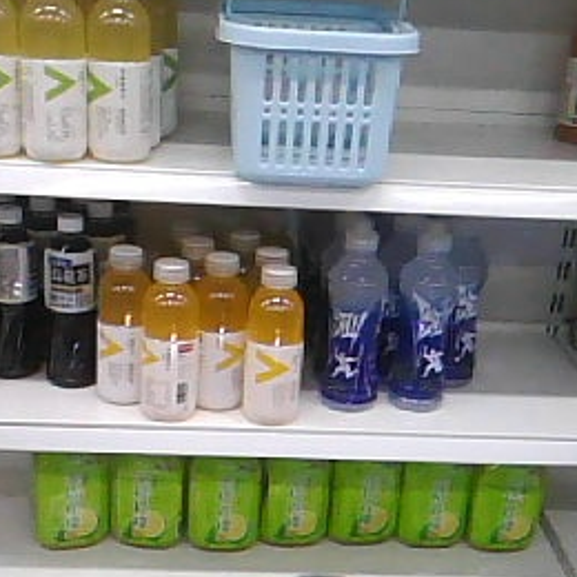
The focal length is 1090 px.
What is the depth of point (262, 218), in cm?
138.6
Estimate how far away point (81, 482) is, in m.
1.420
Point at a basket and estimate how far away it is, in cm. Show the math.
Location: (316, 67)
Opposite edges: (232, 69), (400, 76)
Span in pixels = sqrt((400 - 232)**2 + (76 - 69)**2) = 168 px
True span ~ 16.5 cm
Distance = focal length * true span / span in pixels = 1090 * 16.5 / 168 = 107.1 cm
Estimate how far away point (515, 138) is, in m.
1.400
